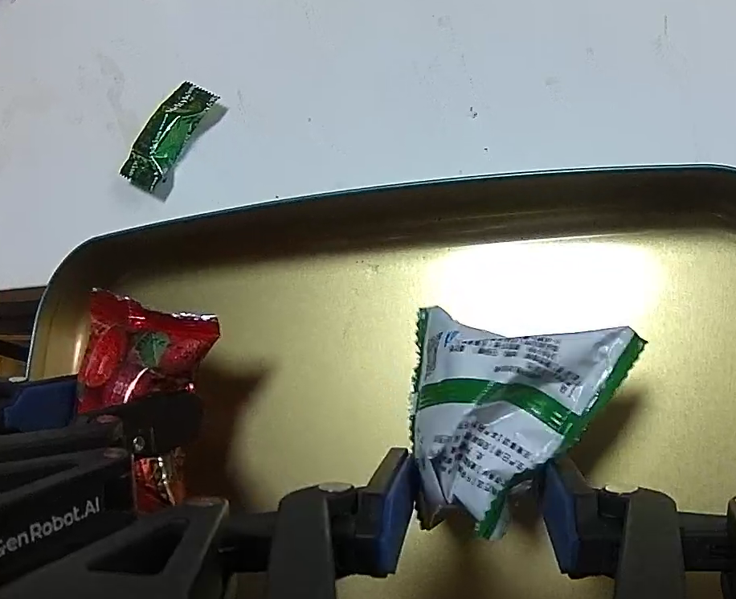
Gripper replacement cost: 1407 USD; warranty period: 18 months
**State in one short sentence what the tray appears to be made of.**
The tray appears to be made of metal.

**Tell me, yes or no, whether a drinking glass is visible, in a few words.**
No, none is visible.

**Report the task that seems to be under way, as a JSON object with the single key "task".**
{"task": "picking up or placing wrapped snacks at a tray with robot grippers"}

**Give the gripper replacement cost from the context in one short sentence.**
The gripper replacement cost is 1407 USD.

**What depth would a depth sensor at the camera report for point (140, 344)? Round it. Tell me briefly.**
About 20 cm.

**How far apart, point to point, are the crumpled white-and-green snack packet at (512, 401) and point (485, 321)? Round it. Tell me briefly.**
About 7 cm apart.

